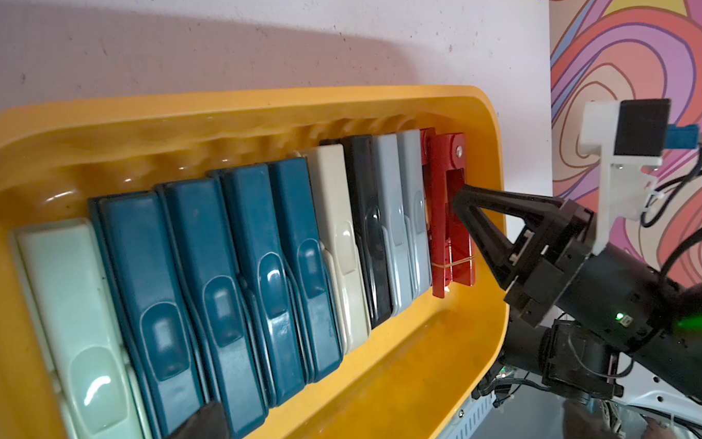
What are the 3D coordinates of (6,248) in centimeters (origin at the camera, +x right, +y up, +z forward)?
(-14.2, -1.2, 16.1)

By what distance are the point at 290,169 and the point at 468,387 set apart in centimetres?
23.2

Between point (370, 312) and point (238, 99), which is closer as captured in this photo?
point (238, 99)

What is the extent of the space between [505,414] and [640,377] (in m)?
0.220

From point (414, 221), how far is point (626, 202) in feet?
0.491

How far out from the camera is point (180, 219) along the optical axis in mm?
177

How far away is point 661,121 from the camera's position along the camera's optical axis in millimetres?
187

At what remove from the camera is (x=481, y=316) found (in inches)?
14.04

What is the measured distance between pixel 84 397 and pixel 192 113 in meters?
0.118

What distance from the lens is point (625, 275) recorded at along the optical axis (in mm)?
210

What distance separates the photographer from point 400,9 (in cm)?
31.5

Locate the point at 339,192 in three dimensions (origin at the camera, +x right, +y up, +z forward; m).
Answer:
(-0.006, 0.016, 0.234)

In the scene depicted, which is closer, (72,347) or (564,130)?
(72,347)

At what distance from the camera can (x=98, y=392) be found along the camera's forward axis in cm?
15.7

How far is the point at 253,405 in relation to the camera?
203mm

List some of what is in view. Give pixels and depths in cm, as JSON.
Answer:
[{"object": "pale green pliers", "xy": [79, 330], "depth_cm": 15.2}]

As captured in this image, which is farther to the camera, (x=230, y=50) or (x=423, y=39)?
(x=423, y=39)

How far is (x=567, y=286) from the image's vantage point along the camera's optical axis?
209 millimetres
